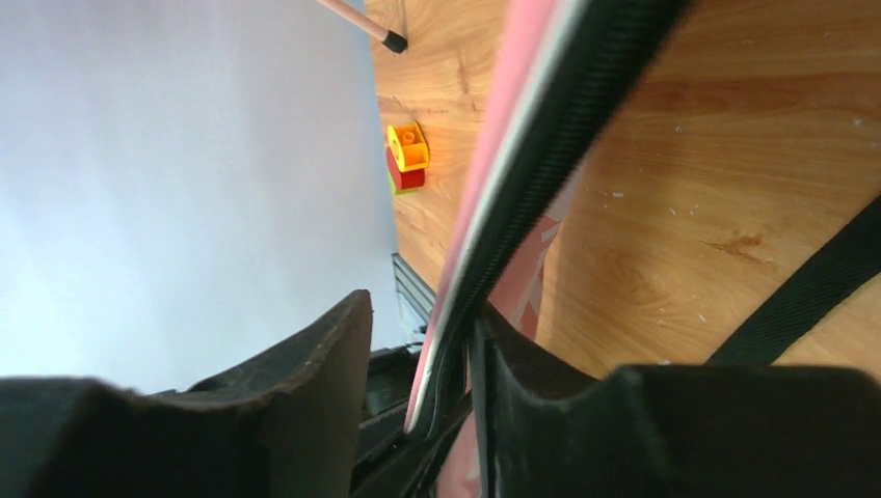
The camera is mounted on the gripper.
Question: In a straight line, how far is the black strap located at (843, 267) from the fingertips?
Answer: 15.2 cm

